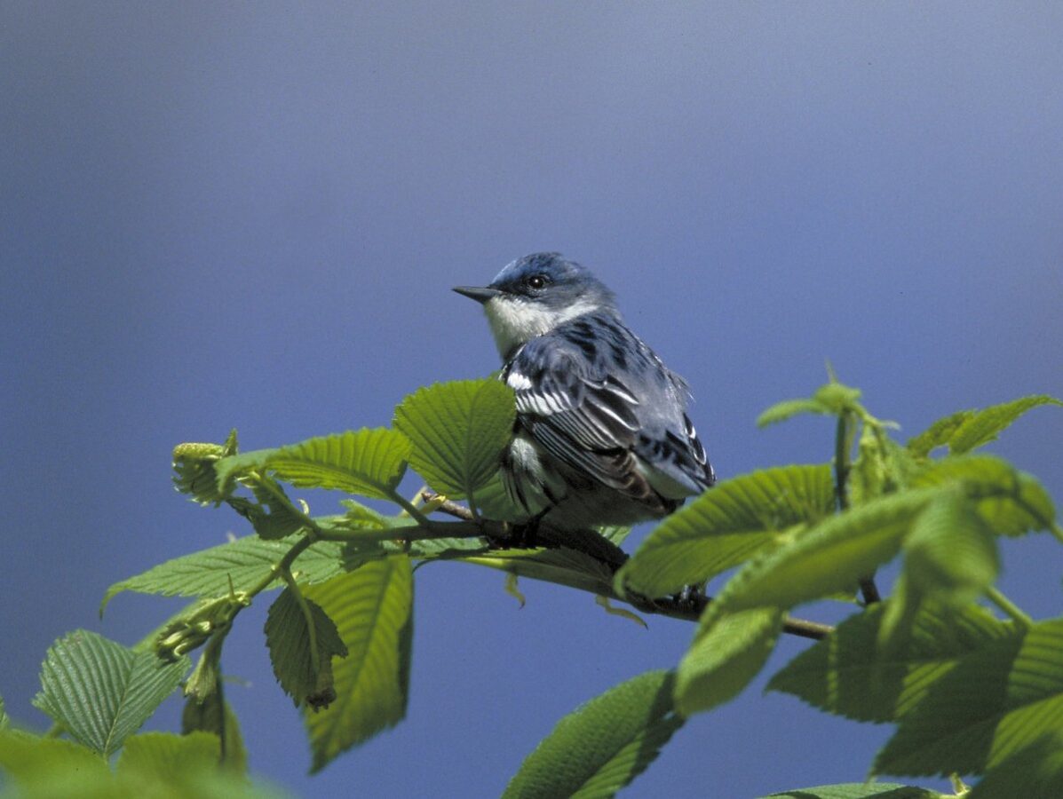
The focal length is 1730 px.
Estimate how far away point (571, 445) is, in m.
0.524
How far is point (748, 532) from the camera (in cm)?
26.0
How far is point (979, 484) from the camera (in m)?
0.245
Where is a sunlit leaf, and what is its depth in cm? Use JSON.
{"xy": [232, 567], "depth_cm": 35.2}
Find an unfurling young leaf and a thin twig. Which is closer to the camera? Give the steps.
Unfurling young leaf: pixel (367, 658), depth: about 29.0 cm
Thin twig: pixel (644, 603), depth: about 35.4 cm
Comparison: 29.0 < 35.4
Closer to the camera: unfurling young leaf
